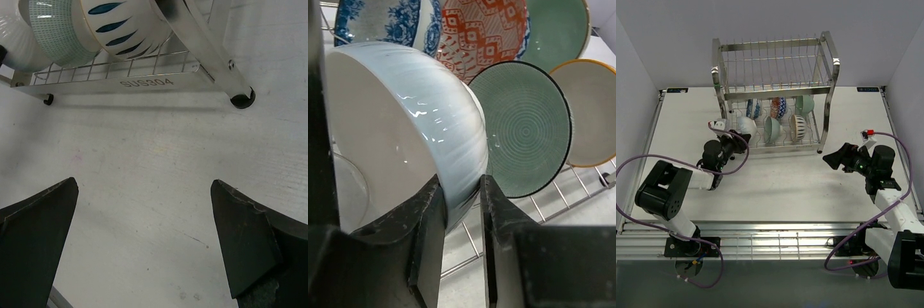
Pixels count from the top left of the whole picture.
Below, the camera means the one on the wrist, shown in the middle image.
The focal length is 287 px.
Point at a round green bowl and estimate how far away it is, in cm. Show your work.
Pixel: (526, 128)
Edge pixels: (511, 61), (538, 190)
Apparent span = √((538 − 511)² + (190 − 61)²) = 132 px
Physical span ≈ 10.2 cm
Depth = focal length × physical span ÷ apparent span = 287 × 10.2 ÷ 132 = 22.2 cm
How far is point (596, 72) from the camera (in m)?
0.269
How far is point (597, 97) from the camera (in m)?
0.272
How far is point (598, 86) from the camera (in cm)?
26.9
